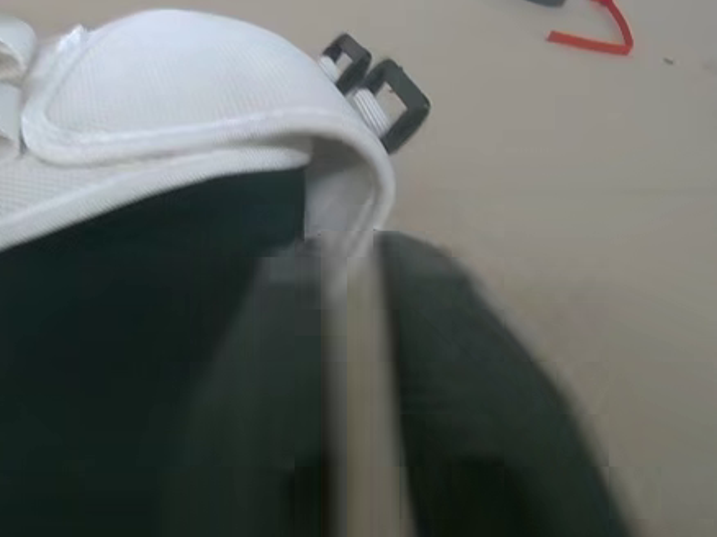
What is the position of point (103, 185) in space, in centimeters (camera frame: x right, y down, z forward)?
(-4.9, -1.6, 11.9)

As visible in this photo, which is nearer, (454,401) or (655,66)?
(454,401)

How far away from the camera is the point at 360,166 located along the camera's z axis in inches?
5.51

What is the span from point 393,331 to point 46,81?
4.22 inches

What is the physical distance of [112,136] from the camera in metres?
0.122

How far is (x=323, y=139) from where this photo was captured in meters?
0.136

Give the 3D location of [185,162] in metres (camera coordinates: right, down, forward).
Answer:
(-0.034, -0.021, 0.123)

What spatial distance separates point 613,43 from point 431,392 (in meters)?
0.471

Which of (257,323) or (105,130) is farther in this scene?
(105,130)

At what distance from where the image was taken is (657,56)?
488 mm

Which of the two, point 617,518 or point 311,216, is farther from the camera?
point 311,216

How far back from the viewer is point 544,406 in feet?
0.216

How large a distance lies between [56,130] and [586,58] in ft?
1.302

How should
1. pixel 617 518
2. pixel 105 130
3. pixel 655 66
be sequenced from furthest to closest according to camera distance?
pixel 655 66 → pixel 105 130 → pixel 617 518

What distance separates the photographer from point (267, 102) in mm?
128

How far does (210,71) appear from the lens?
0.435ft

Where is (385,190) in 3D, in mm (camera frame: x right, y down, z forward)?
(6, -17, 142)

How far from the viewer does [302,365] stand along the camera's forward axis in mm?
67

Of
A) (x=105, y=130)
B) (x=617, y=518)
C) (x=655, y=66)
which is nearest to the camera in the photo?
(x=617, y=518)

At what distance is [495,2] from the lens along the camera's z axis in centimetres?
47.5

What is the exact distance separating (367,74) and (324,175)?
0.064 meters

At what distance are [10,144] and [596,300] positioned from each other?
0.195 meters

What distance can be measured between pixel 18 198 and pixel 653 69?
45.5 centimetres
